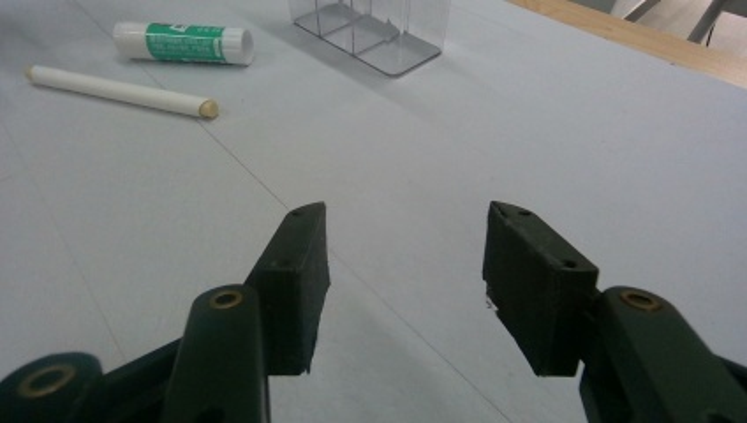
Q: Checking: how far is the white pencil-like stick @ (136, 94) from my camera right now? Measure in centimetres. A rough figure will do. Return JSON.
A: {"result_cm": 25}
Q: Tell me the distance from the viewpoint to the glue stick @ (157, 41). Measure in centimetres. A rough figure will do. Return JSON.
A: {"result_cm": 27}
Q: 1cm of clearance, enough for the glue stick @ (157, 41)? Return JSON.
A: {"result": false}
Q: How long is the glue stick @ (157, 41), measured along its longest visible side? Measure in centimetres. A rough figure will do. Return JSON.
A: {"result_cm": 10}
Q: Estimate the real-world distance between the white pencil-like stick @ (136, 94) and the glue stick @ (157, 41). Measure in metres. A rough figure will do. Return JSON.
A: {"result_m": 0.05}
